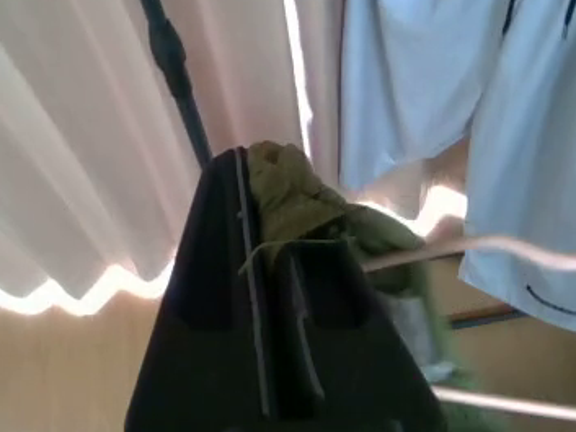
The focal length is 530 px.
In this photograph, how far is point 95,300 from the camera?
4.477 ft

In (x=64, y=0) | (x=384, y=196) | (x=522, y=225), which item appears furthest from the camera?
(x=384, y=196)

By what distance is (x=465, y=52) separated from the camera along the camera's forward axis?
71.3 centimetres

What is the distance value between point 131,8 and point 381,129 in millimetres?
486

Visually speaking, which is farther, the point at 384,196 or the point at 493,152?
the point at 384,196

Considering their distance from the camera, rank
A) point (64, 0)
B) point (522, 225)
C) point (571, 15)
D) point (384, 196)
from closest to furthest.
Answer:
point (571, 15) < point (64, 0) < point (522, 225) < point (384, 196)

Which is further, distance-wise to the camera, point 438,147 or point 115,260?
point 115,260

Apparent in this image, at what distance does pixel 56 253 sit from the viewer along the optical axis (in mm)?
1205

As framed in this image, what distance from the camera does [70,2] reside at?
0.725 metres

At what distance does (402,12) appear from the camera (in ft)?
2.355

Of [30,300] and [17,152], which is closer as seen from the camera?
[17,152]

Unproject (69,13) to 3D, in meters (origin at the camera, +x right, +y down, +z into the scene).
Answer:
(-0.317, -0.295, 0.736)

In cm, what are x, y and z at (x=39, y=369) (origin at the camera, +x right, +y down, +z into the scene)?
(-62.0, 38.6, 129.4)

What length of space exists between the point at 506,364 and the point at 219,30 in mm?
873

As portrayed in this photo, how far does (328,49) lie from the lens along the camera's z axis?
84.1cm

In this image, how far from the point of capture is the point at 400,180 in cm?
121.1

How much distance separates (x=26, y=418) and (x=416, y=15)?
1.209 m

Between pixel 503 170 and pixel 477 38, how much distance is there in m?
0.202

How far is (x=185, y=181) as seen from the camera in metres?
1.089

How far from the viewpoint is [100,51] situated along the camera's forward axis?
2.654 feet

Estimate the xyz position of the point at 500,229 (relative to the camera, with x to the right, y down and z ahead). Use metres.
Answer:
(0.329, 0.019, 0.905)

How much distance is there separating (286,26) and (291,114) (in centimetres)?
19.2

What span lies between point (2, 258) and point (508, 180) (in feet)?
3.506
